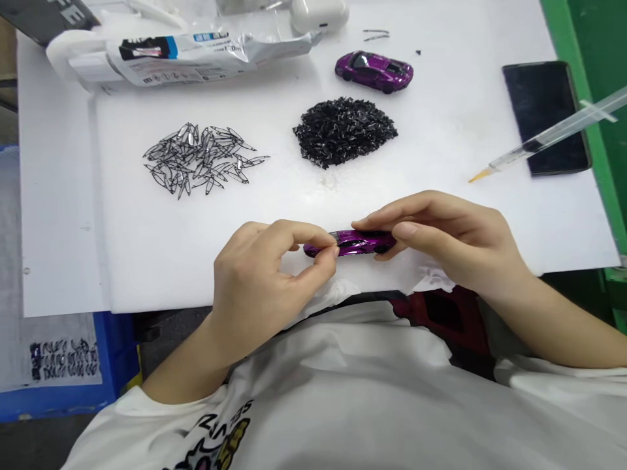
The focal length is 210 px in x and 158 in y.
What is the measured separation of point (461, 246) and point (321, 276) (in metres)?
0.084

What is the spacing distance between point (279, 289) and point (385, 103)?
0.251 m

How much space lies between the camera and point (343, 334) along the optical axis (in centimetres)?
27.4

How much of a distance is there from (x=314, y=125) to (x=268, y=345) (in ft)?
1.109

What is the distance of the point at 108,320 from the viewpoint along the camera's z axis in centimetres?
31.8

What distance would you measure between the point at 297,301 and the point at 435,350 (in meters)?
0.276

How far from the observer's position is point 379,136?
19.7cm

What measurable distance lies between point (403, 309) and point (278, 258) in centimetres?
32.4

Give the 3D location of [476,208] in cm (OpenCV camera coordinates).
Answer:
(9.4, -2.0, 12.3)

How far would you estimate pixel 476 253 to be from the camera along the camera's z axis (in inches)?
4.55

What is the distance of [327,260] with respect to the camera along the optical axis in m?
0.142

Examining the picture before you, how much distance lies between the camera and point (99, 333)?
30.5cm

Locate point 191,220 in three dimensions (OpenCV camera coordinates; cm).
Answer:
(-11.5, -1.7, 19.1)

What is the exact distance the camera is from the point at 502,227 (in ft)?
0.396

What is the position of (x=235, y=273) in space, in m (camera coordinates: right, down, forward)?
(-0.042, 0.027, 0.108)

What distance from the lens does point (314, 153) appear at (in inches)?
7.75

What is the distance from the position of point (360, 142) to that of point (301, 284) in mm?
177

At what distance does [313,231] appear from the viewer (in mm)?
125
